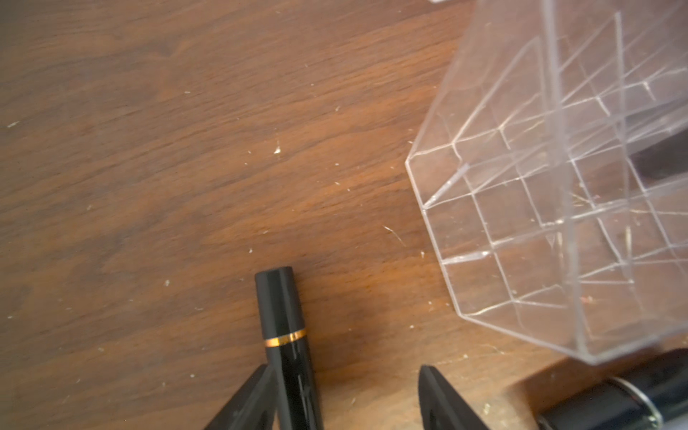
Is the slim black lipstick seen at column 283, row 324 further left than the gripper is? yes
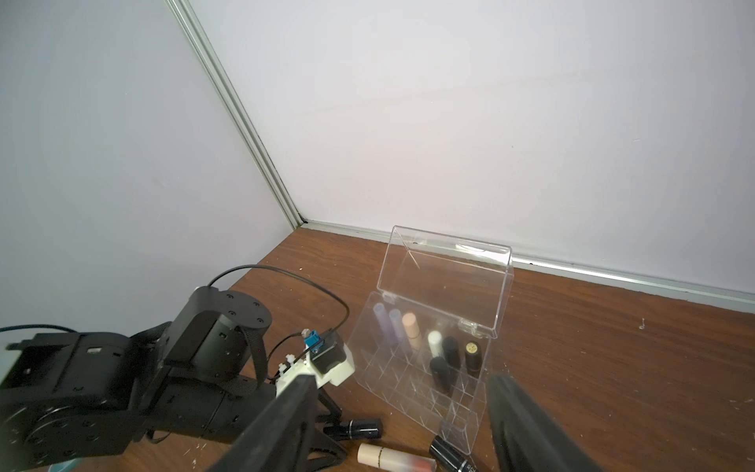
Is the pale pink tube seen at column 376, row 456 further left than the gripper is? yes
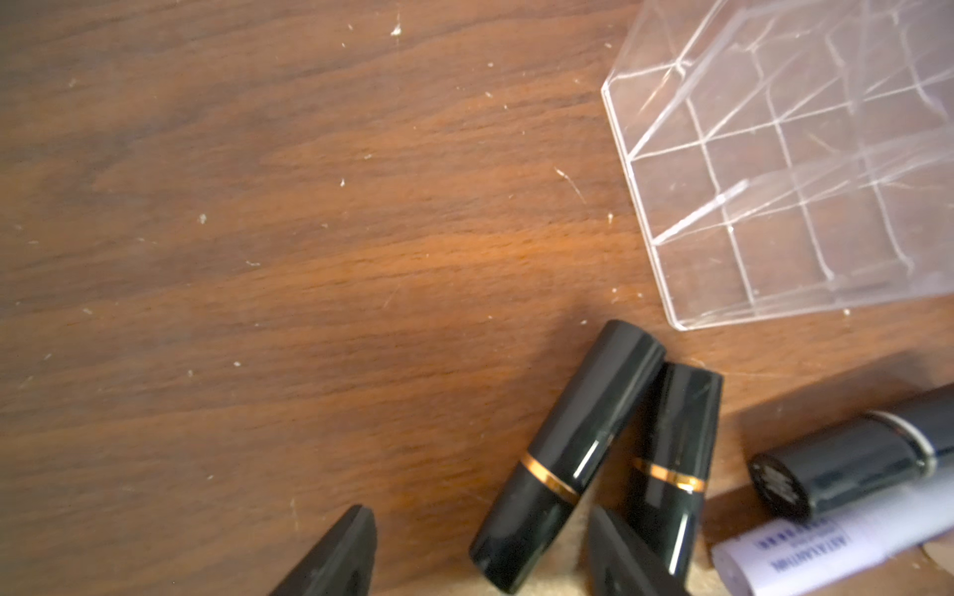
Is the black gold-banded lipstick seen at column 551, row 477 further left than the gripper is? no
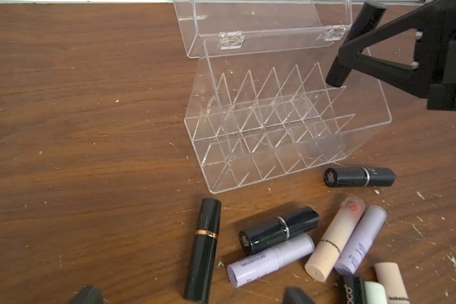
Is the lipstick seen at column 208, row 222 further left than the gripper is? no
